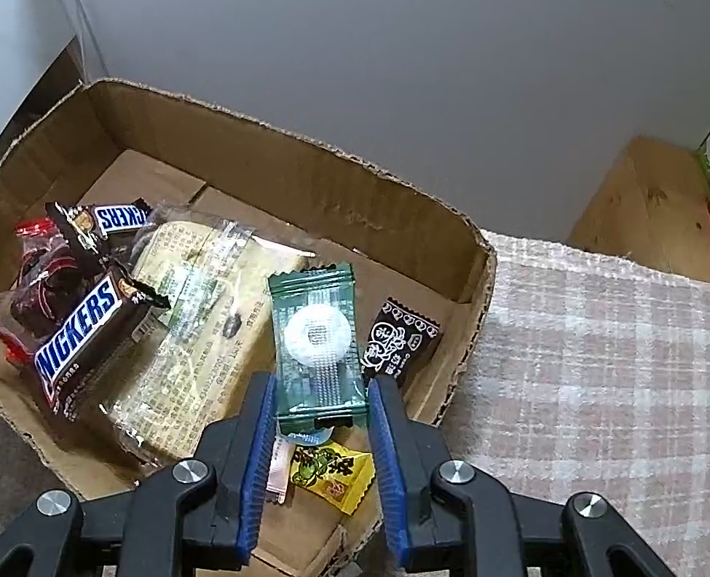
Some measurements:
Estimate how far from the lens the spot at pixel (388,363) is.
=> I'd say 19.8 cm.
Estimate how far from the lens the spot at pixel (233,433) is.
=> I'd say 9.1 cm.
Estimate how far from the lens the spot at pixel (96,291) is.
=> I'd say 16.4 cm.
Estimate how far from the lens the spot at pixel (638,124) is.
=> I'd say 60.2 cm.
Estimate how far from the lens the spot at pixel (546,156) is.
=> I'd say 71.9 cm.
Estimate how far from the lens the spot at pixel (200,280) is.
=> I'd say 19.2 cm.
